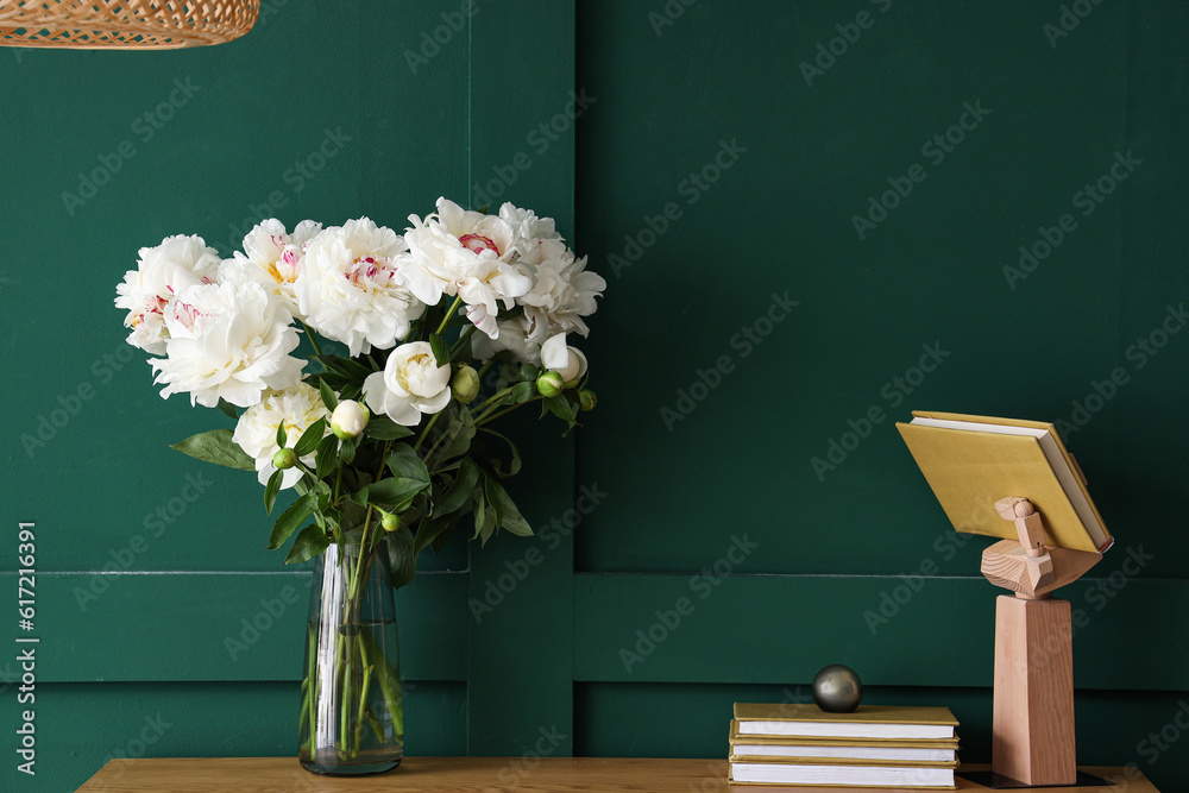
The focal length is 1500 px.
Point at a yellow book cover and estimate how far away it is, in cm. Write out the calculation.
Position in the image: (840, 746)
Edges: (730, 743), (956, 750)
Apparent span = √((956 − 730)² + (750 − 743)²) = 226 px
Physical span ≈ 20.8 cm
Distance from the camera = focal length × physical span ÷ apparent span = 1500 × 20.8 ÷ 226 = 138.1 cm
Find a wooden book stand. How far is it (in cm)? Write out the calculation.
Position in the image: (1032, 652)
Edges: (1027, 499), (1037, 785)
Apparent span = √((1037 − 1027)² + (785 − 499)²) = 286 px
Physical span ≈ 26.4 cm
Distance from the camera = focal length × physical span ÷ apparent span = 1500 × 26.4 ÷ 286 = 138.5 cm
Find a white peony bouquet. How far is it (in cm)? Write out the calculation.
Position in the image: (390, 377)
Edges: (130, 341), (583, 373)
Apparent span = √((583 − 130)² + (373 − 341)²) = 454 px
Physical span ≈ 40.2 cm
Distance from the camera = focal length × physical span ÷ apparent span = 1500 × 40.2 ÷ 454 = 132.8 cm
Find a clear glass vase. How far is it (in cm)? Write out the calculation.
Position in the image: (351, 667)
Edges: (351, 546), (351, 774)
Apparent span = 774 − 546 = 228 px
Physical span ≈ 20.9 cm
Distance from the camera = focal length × physical span ÷ apparent span = 1500 × 20.9 ÷ 228 = 137.5 cm
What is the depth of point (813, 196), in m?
1.53
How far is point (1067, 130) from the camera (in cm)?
152.1
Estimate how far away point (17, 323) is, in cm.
151.3
